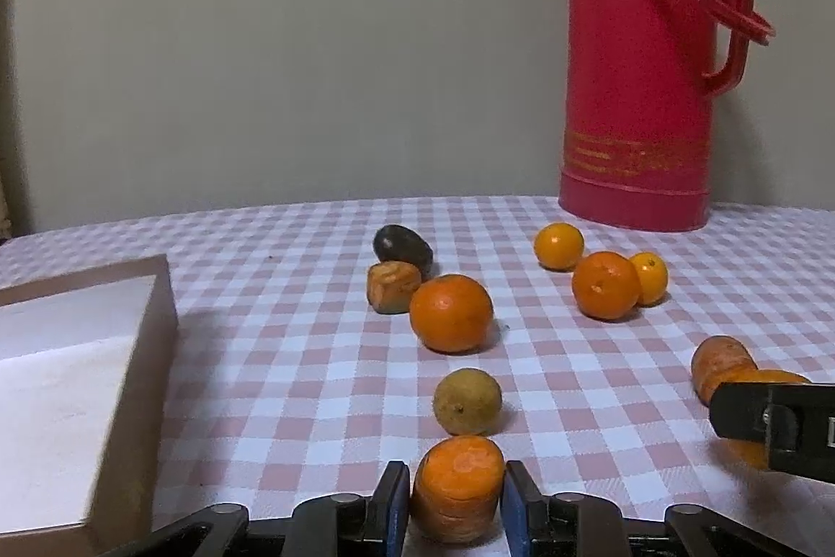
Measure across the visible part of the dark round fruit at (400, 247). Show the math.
Actual size ≈ 4.1 cm
Edge pixels: (374, 236), (434, 261)
Size in the image = √((434 - 374)² + (261 - 236)²) = 65 px
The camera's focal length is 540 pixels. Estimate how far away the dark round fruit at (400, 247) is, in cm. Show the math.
Distance = focal length × actual size / size in the image = 540 × 4.1 / 65 = 34.1 cm
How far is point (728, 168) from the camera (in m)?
0.56
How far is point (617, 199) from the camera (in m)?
0.44
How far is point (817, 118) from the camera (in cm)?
52.8
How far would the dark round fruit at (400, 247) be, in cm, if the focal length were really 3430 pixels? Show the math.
Distance = focal length × actual size / size in the image = 3430 × 4.1 / 65 = 216.4 cm
